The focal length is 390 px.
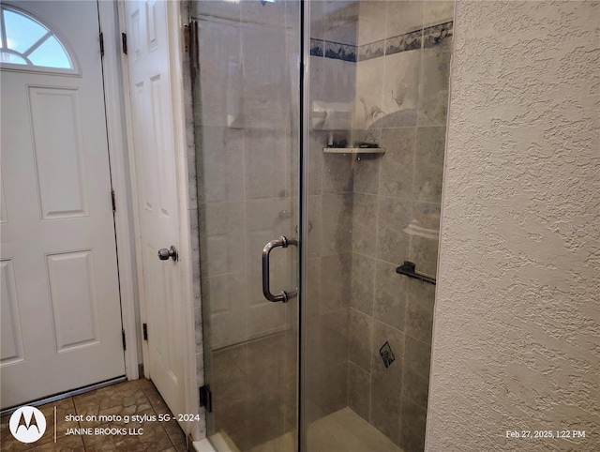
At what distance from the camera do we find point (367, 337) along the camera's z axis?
1.79 m

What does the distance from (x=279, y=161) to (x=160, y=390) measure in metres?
1.51

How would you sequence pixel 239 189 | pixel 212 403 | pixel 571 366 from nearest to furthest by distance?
pixel 571 366 → pixel 239 189 → pixel 212 403

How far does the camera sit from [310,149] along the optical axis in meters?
1.19

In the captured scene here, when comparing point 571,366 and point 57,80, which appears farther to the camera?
point 57,80

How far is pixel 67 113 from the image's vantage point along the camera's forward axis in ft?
6.27

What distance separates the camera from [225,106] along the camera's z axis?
1.42 metres

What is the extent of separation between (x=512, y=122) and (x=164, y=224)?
1554 mm

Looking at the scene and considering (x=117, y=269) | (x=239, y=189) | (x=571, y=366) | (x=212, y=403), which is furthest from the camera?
(x=117, y=269)

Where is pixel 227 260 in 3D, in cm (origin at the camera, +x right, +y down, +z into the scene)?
(-28, 13, 152)

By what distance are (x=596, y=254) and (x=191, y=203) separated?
136 centimetres

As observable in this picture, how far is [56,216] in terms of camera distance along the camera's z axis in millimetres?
1960

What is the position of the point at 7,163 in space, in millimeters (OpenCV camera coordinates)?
(-1346, -287, 1812)

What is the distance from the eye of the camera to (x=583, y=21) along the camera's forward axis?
390 mm

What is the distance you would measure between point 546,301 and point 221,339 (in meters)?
1.35

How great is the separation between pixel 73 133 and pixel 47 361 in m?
1.18

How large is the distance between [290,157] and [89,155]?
131cm

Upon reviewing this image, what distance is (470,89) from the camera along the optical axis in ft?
1.61

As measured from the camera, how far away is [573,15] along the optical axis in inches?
15.6

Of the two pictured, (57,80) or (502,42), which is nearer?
(502,42)

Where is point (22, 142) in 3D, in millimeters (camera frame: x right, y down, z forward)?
(-1292, -390, 1827)

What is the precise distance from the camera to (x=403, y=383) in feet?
5.48

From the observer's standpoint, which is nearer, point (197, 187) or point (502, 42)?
point (502, 42)
